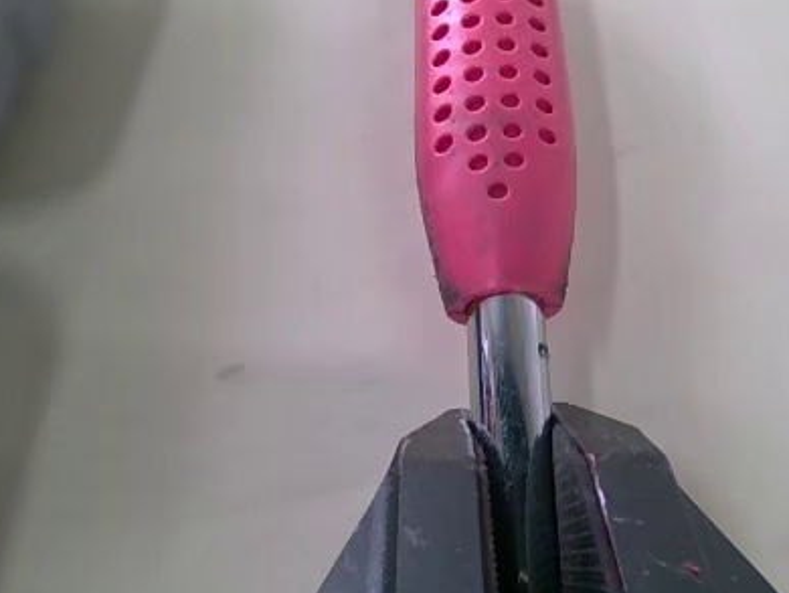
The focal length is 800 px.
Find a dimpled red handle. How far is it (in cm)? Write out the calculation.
Position in the image: (494, 128)
Opposite edges: (417, 104), (569, 104)
Size in pixels = 569 - 417 = 152 px
True size ≈ 2.1 cm
Depth = focal length * true size / size in pixels = 800 * 2.1 / 152 = 11.1 cm
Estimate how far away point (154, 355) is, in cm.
11.2
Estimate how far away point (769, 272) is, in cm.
12.6
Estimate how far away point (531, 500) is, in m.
0.089
